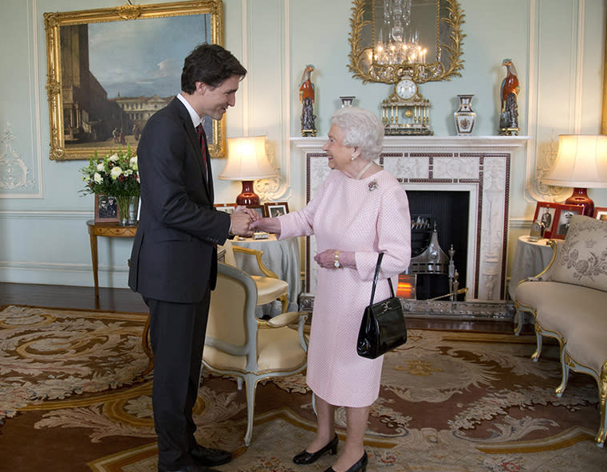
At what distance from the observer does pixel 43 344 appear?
419 centimetres

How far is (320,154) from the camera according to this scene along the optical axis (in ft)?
17.3

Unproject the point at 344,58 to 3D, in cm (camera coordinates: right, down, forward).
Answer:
(40, -174, 540)

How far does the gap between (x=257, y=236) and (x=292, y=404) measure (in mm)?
2038

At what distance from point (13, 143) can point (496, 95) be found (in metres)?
5.20

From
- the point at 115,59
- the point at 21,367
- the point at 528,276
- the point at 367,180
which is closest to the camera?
the point at 367,180

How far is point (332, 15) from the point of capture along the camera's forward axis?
5377 mm

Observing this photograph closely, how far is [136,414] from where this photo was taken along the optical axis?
3.04 meters

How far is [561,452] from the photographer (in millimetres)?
2665

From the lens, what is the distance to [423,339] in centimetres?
436

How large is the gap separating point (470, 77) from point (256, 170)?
7.21 feet

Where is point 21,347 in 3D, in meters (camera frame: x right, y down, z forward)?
(-2.10, 0.83, 4.11)

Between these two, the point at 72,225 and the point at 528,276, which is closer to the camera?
the point at 528,276

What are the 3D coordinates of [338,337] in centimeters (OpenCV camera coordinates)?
(15, 42, 232)

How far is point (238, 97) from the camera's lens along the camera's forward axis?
18.5 feet

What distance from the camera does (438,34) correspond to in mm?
5197

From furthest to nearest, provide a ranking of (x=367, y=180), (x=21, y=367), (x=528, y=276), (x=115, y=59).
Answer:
(x=115, y=59)
(x=528, y=276)
(x=21, y=367)
(x=367, y=180)

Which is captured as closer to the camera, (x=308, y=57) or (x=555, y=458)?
(x=555, y=458)

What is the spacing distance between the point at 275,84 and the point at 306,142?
2.57 feet

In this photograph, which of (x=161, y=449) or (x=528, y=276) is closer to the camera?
(x=161, y=449)

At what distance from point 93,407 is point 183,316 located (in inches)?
52.6

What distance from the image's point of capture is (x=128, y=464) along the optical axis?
254cm

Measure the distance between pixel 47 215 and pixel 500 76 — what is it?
5025 millimetres
